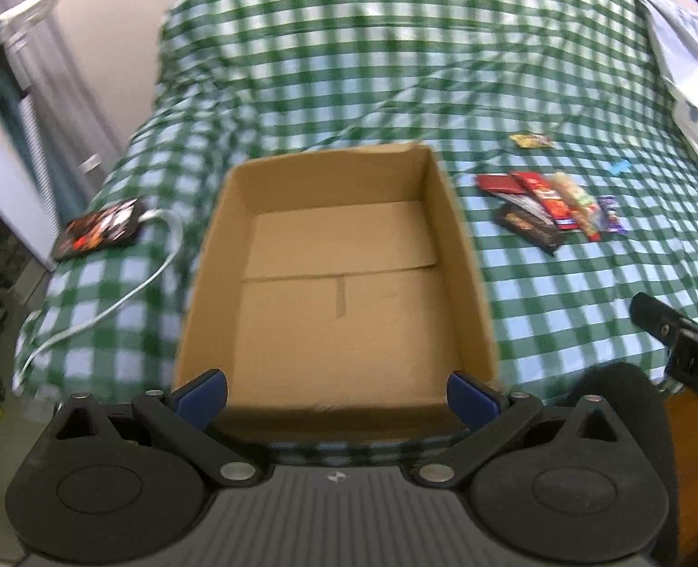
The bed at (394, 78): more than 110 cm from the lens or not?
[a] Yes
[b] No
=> b
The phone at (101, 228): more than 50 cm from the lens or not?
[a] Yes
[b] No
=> b
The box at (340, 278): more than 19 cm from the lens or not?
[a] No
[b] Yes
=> b
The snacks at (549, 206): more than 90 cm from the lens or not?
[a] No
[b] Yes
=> a
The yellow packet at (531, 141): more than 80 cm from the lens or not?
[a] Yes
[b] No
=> b
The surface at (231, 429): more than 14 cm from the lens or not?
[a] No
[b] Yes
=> b
